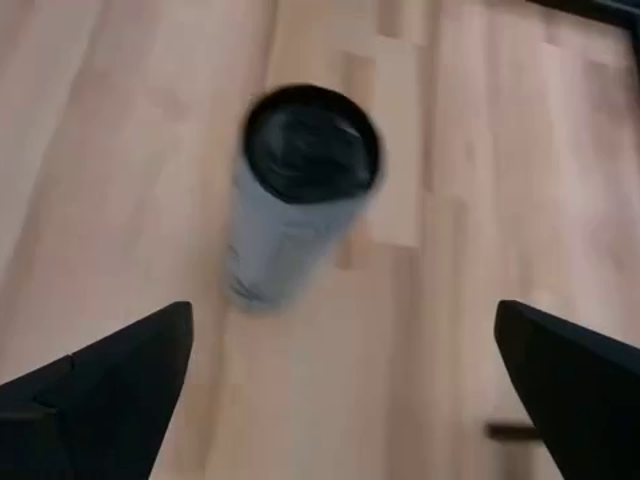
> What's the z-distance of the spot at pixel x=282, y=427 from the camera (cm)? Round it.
27cm
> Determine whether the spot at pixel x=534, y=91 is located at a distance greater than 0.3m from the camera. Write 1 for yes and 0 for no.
1
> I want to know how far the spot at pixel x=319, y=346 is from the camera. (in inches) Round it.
11in
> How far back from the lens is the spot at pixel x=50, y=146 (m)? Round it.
0.29m
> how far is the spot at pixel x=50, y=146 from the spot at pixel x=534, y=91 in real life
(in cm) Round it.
42cm
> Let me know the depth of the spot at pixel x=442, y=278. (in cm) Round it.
33cm
